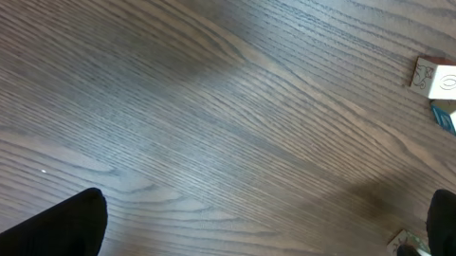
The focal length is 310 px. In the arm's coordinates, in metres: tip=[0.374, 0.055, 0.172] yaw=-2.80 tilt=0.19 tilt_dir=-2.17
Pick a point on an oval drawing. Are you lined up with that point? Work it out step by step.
Oval drawing: pixel (448, 82)
Going straight down, the gripper lands at: (229, 65)
Offset right in the image ≈ 0.186 m
Offset up in the image ≈ -0.011 m
Image right, in the arm's axes = (cos(yaw), sin(yaw)) = (cos(-2.80), sin(-2.80)) = (-0.942, -0.335)
Image up, in the arm's axes = (-sin(yaw), cos(yaw)) = (0.335, -0.942)
Move = offset right × image right + offset up × image up = 0.186 × (-0.942, -0.335) + (-0.011) × (0.335, -0.942) = (-0.179, -0.052) m
New position = tip + move = (0.374, 0.055) + (-0.179, -0.052) = (0.195, 0.003) m
Length of the move = √((-0.179)² + (-0.052)²) = 0.186 m
Lined up (within 0.02 m)? 0.186 ≥ 0.02, so no
